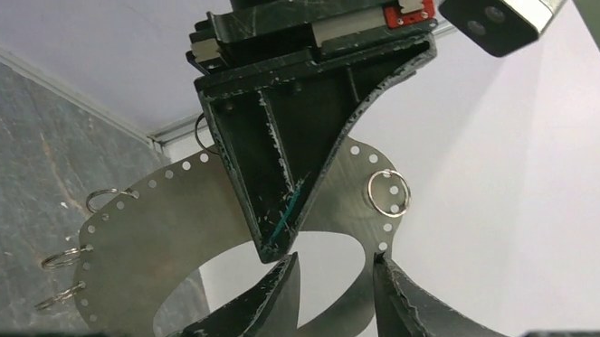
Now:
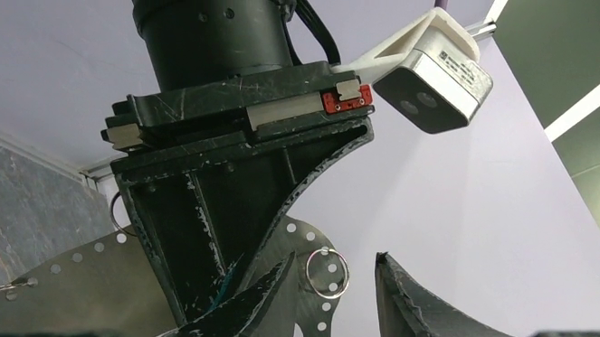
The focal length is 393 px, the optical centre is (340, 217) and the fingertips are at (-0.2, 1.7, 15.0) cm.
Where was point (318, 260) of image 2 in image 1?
[380, 181]
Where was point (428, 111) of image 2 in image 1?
[496, 29]
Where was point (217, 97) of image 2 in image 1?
[285, 13]
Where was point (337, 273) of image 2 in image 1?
[398, 195]
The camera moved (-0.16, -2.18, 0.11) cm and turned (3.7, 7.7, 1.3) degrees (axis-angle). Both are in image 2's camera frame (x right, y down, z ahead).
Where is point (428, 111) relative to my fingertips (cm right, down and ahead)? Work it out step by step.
Match in image 1: (496, 29)
Lens distortion: small
Without the rotation = (496, 29) rotated by (-3.7, -7.7, -1.3) degrees = (431, 64)
Parallax in y = 64 - 111 = -47 px
Pixels from centre = 64 - 217 = -153 px
Depth = (focal length × move down - pixels from centre × move ahead) / parallax = (393 × (-2.18) - (-153) × 0.11) / (-47) = (-856.74 - (-16.83)) / (-47) = -839.91 / (-47) = 17.9 cm
Right of the camera = (x - centre x) × depth / focal length = (428 - 340) × 17.9 / 393 = 4.0 cm
Down from the camera = (y - centre y) × depth / focal length = (111 - 217) × 17.9 / 393 = -4.8 cm
From the fingertips = (right, down, depth) - fingertips = (4.0, -4.8, 17.9) - (-0.2, 1.7, 15.0) = (4.2, -6.5, 2.9) cm
Is that point where the fingertips would close? no
